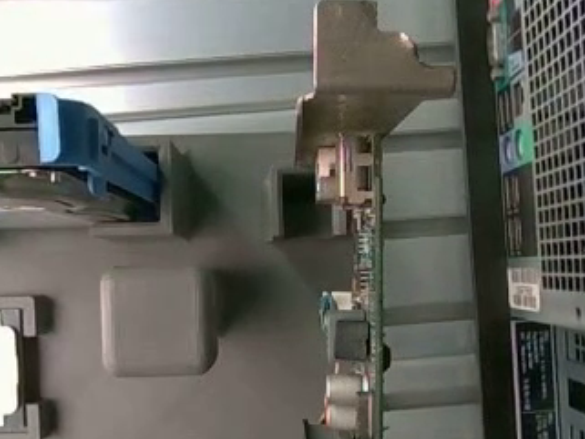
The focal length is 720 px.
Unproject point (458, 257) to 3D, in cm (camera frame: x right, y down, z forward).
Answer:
(7.7, 1.8, 33.2)

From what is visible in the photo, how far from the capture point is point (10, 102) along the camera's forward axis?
18.0cm

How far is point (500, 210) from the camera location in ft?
1.03

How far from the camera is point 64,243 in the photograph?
0.33 metres

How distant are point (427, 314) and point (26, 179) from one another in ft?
0.67

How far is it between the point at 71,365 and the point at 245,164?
120mm

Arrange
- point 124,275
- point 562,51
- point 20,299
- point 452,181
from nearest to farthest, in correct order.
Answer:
point 124,275, point 562,51, point 20,299, point 452,181

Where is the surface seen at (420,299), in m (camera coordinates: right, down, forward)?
(0.059, 0.037, 0.331)

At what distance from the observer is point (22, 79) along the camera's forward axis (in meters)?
0.34

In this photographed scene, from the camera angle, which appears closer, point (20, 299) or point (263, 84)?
point (20, 299)

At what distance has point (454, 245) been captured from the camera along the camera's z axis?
33.2 centimetres

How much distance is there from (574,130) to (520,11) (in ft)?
0.23

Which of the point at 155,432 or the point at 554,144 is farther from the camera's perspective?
the point at 155,432

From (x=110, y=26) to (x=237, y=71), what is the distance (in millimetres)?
63

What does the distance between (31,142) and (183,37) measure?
0.17 m

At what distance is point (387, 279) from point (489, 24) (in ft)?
0.40

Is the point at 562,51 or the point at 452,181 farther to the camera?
the point at 452,181

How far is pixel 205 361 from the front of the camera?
0.610 feet

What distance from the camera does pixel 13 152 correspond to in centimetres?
17.8

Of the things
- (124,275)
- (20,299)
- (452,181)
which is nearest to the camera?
(124,275)

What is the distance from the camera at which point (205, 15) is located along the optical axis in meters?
0.34

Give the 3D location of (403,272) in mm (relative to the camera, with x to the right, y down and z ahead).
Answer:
(52, 25, 332)

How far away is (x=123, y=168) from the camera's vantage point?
22.9cm
